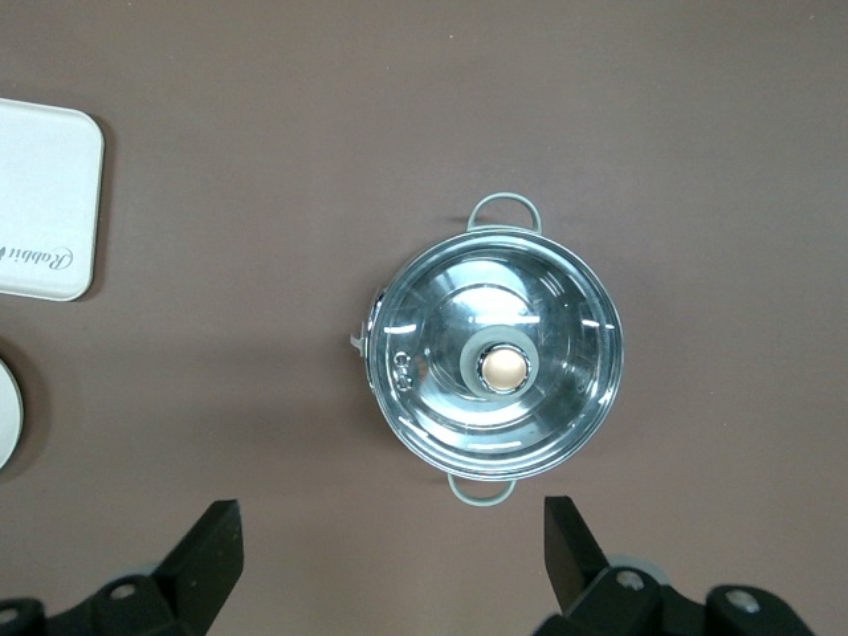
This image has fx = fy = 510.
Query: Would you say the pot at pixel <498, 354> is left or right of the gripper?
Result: right
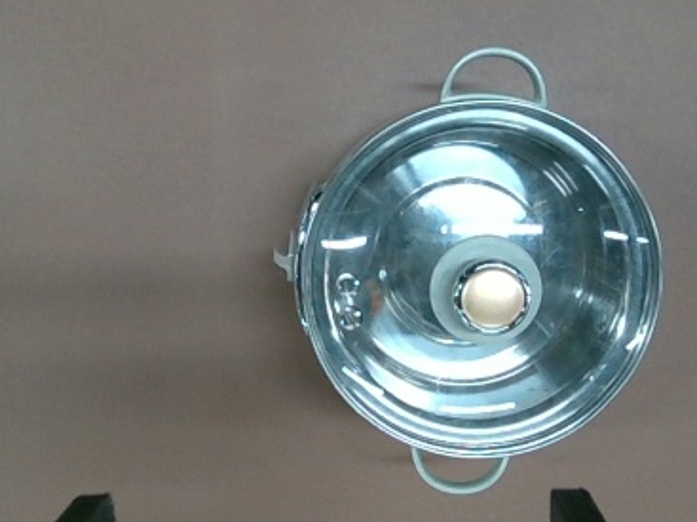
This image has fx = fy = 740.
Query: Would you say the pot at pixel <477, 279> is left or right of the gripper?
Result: right
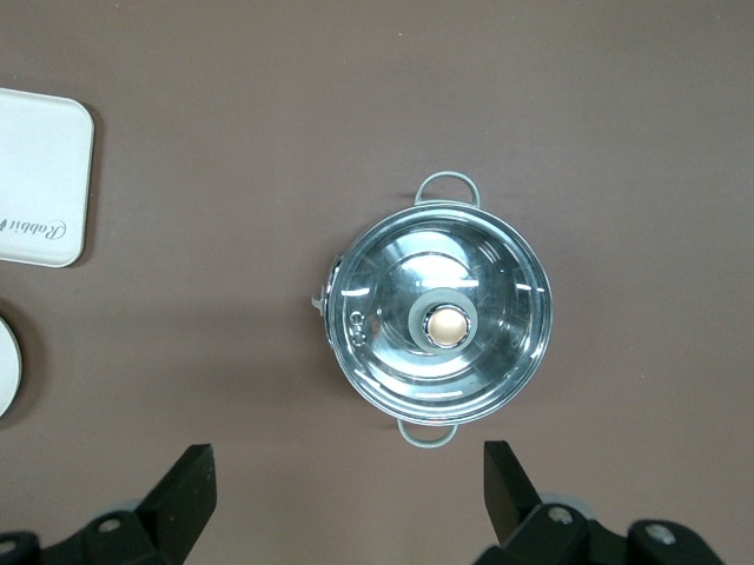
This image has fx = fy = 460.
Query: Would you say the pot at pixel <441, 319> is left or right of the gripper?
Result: right
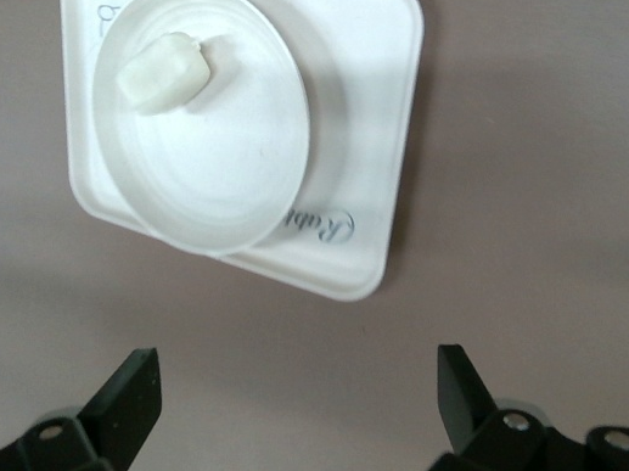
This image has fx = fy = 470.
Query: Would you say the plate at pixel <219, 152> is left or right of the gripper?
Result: left
